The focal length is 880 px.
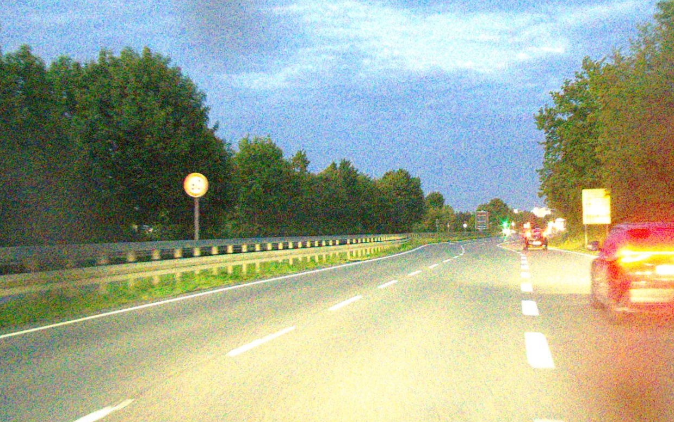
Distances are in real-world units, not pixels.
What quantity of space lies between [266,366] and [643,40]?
48823 mm

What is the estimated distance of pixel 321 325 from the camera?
13768 millimetres

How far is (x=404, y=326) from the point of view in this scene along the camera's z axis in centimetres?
1336

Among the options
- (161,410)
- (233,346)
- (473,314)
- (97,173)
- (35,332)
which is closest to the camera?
(161,410)

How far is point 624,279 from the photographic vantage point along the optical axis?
41.4 feet

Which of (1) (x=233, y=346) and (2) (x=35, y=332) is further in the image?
(2) (x=35, y=332)

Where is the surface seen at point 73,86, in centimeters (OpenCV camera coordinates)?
(-1638, -739, 5646)

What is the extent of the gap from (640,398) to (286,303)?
10673 mm

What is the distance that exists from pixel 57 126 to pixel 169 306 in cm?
3306

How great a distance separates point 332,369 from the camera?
31.1ft

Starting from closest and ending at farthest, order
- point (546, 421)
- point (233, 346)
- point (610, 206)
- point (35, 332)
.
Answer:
1. point (546, 421)
2. point (233, 346)
3. point (35, 332)
4. point (610, 206)

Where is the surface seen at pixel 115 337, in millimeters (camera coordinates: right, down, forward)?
(-3032, 1652, 12357)

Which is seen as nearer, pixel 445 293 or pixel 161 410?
pixel 161 410

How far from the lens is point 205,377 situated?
9.03m

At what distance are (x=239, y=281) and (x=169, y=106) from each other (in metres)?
34.2

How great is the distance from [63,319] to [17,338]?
8.24ft

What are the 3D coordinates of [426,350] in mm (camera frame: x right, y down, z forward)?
(1105, 1639, 10792)

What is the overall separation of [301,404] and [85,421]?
173cm

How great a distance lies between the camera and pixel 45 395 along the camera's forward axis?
825cm

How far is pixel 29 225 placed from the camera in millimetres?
48530

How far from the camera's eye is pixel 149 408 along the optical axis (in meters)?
7.49

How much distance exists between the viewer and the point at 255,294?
1996 centimetres

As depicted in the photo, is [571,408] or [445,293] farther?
[445,293]
